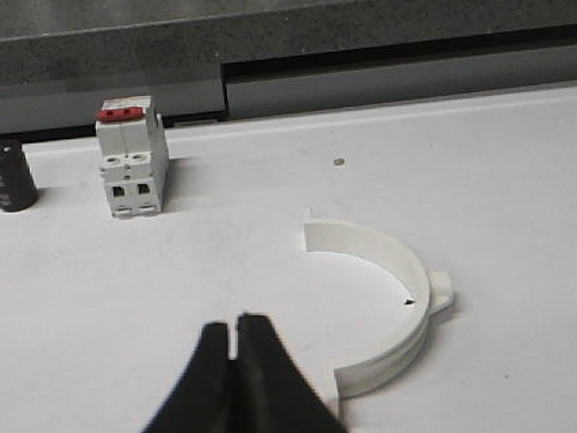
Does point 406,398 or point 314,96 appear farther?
point 314,96

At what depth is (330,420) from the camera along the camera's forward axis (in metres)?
0.083

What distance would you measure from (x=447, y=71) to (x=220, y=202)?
0.233 m

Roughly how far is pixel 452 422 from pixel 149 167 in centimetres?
24.8

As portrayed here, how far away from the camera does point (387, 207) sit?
1.478 feet

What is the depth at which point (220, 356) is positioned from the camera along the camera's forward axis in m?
0.098

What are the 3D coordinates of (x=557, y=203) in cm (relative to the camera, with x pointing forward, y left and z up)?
(43.9, -16.9, 0.9)

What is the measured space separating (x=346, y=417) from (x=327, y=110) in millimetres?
324

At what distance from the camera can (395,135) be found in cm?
53.3

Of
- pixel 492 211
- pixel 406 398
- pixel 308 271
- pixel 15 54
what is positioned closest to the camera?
pixel 406 398

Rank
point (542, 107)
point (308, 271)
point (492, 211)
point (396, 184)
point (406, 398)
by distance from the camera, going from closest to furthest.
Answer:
point (406, 398) < point (308, 271) < point (492, 211) < point (396, 184) < point (542, 107)

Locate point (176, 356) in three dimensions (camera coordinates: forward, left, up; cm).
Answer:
(35.1, 5.9, -7.4)

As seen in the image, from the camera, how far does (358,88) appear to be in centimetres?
57.1

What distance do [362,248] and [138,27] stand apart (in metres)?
0.253

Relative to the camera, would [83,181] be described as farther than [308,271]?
Yes

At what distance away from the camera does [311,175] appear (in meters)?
0.493

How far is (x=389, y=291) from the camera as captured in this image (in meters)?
0.382

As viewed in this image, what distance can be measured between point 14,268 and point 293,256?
0.183 meters

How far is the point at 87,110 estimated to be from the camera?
21.87 inches

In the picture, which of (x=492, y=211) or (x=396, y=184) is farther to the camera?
(x=396, y=184)

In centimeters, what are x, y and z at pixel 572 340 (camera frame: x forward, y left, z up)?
(34.2, -13.7, -6.0)

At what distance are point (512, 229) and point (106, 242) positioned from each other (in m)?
0.259

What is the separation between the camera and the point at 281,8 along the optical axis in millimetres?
510
